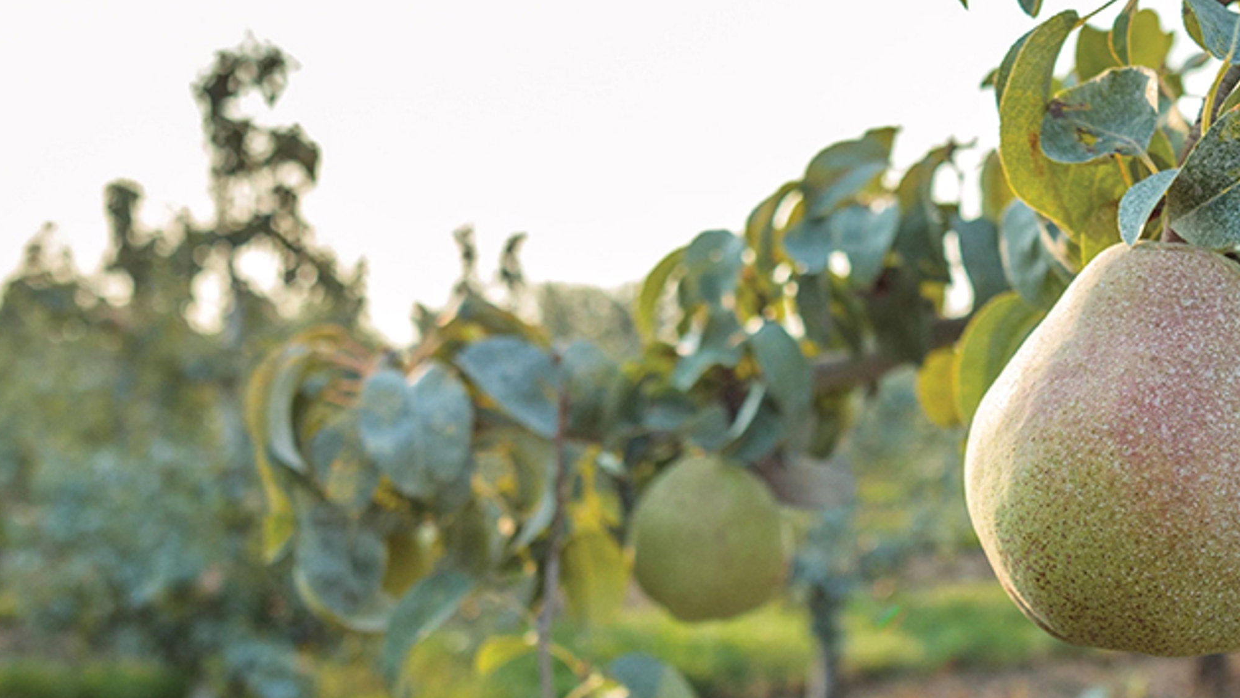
Input: Let me know the depth of the pear at (1160,463). In centimetres, please.
Output: 28.5 cm
Input: Give me the range from the camera to the green leaf at (1030,114). In centimetres, please.
Output: 32.9 cm
Input: depth from camera for the surface at (1213,373)
In centimetres, please.
Output: 29.0 cm
Input: Tell me the distance from the viewpoint to the surface at (1150,301). In centimetres, please.
Output: 30.0 cm
Input: How far is the surface at (1181,388) from where the picture was taken in centimetres?
Output: 28.8 cm
